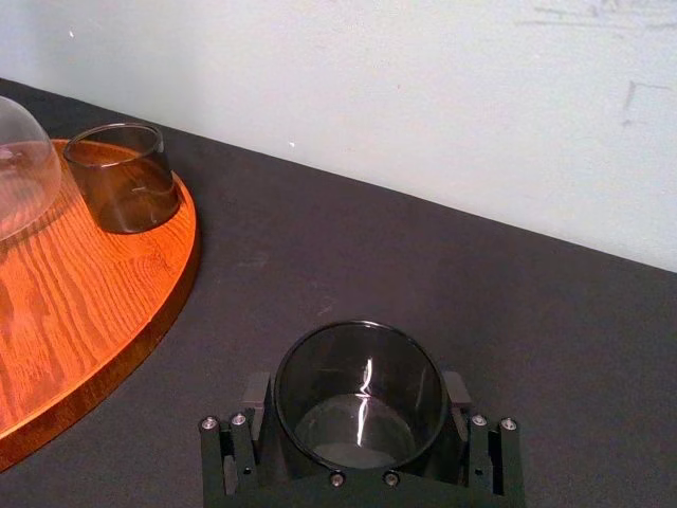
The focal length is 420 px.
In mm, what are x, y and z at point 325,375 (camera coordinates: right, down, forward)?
(-7, 53, 191)

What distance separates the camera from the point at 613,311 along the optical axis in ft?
0.872

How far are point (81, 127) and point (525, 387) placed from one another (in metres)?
0.506

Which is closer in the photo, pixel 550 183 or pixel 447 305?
pixel 447 305

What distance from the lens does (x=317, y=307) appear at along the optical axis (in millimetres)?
266

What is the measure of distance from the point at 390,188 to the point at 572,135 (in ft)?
0.477

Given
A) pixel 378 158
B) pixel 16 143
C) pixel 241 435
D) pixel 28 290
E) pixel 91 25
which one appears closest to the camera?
pixel 241 435

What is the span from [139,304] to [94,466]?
0.098 metres

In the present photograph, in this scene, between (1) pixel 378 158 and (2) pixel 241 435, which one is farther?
(1) pixel 378 158

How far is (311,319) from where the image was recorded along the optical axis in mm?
258

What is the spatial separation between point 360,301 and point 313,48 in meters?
0.216

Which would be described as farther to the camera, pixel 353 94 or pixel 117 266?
pixel 353 94

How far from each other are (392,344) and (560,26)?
0.747 feet

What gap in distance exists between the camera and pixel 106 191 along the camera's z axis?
0.287 m

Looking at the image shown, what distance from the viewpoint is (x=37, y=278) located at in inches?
10.85

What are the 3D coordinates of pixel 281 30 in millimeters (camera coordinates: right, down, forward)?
(-49, -192, 345)

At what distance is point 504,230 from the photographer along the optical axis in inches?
12.94

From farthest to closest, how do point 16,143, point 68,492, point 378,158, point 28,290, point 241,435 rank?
point 378,158, point 16,143, point 28,290, point 68,492, point 241,435

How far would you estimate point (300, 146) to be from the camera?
16.01 inches

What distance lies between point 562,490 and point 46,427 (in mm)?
239

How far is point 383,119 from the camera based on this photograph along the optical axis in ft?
1.143

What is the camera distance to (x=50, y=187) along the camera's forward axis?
31.6 cm

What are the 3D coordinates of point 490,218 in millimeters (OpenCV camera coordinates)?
(127, -36, 353)
